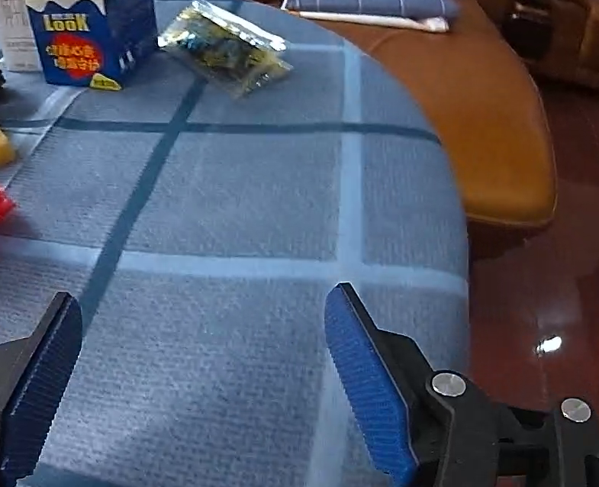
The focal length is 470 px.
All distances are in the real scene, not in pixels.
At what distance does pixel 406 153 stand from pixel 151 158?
0.14 meters

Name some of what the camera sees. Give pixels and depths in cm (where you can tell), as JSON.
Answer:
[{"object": "blue carton", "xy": [91, 20], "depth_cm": 27.1}, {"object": "clear snack bag", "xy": [224, 47]}]

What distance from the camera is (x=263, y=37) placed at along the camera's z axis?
0.31m

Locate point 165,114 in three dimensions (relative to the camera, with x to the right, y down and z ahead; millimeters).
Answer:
(-86, -83, 287)

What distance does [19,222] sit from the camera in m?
0.21

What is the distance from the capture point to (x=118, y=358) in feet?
0.55

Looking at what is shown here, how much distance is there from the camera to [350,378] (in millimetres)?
107

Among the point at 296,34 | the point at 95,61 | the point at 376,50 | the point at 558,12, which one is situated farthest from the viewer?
the point at 558,12

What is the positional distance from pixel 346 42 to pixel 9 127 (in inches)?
10.44

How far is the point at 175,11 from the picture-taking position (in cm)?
39.0

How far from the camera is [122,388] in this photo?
16.0cm

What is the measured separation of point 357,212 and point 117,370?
0.13 metres

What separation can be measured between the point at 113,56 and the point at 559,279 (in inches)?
45.08

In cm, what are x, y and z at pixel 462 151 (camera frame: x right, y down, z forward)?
(26.5, -13.6, 71.2)

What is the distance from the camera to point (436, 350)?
17.6 cm

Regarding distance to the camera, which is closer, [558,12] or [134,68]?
[134,68]

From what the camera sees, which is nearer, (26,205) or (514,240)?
(26,205)

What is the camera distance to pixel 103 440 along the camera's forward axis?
14.3 centimetres
